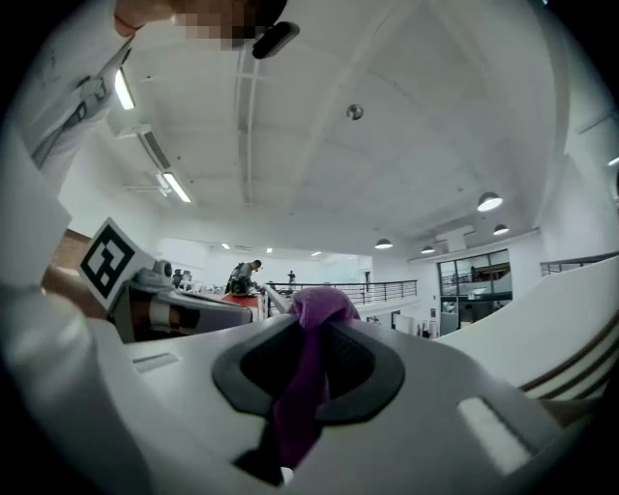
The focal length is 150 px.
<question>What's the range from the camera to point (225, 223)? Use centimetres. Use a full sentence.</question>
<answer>The distance from the camera to point (225, 223) is 405.4 cm.</answer>
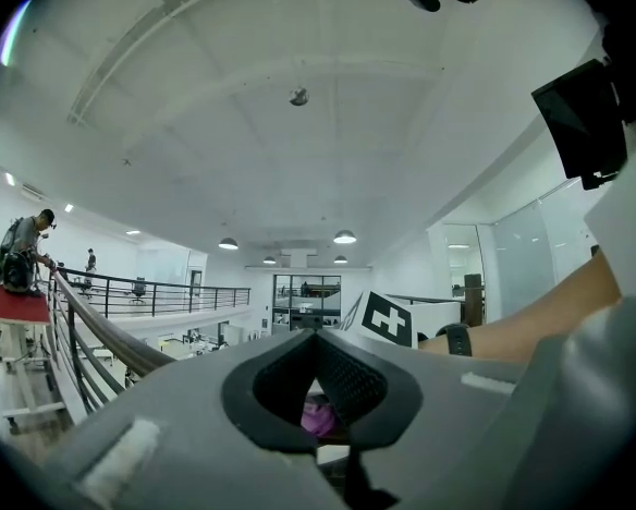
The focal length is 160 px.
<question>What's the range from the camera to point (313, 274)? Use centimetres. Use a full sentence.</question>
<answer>The distance from the camera to point (313, 274) is 757.1 cm.</answer>
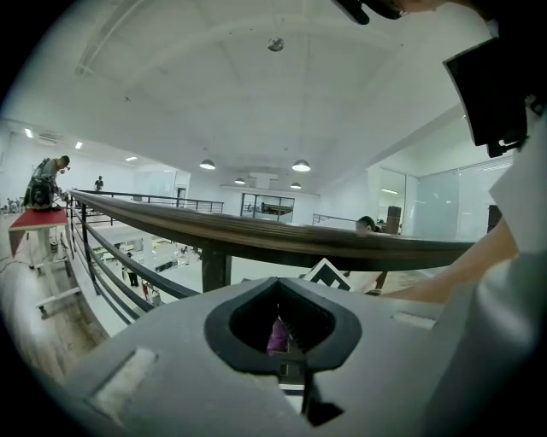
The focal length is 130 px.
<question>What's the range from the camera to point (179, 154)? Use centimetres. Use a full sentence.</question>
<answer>The distance from the camera to point (179, 154) is 385.6 cm.</answer>
